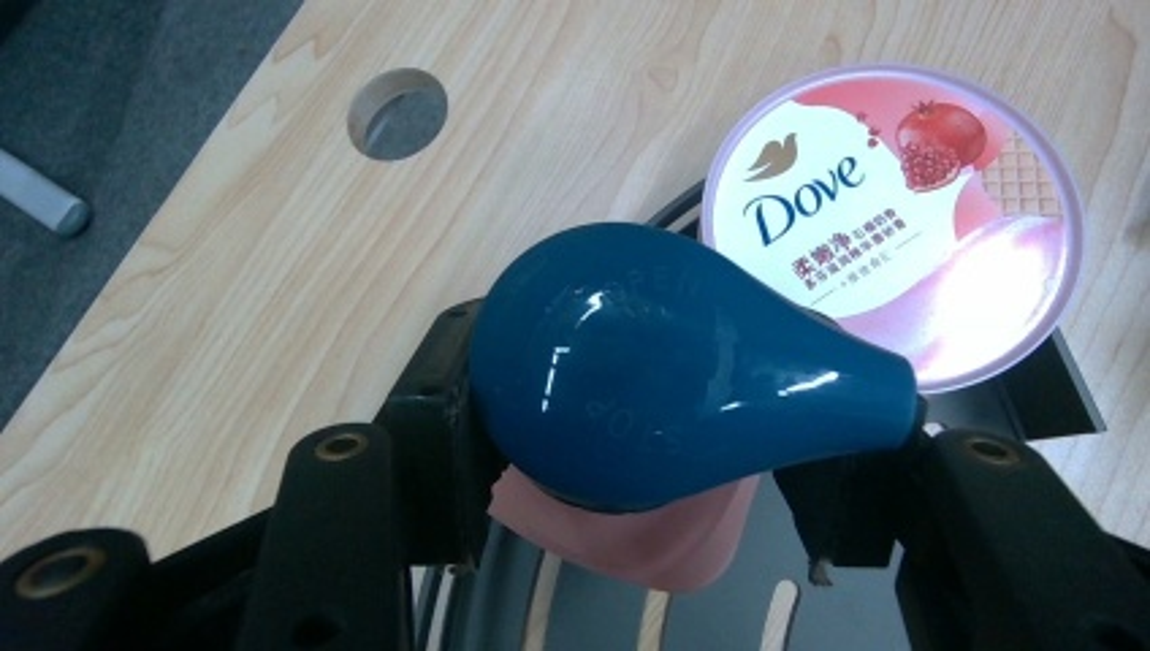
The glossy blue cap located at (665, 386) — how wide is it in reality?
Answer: 5 centimeters.
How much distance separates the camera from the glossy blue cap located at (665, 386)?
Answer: 7 centimeters.
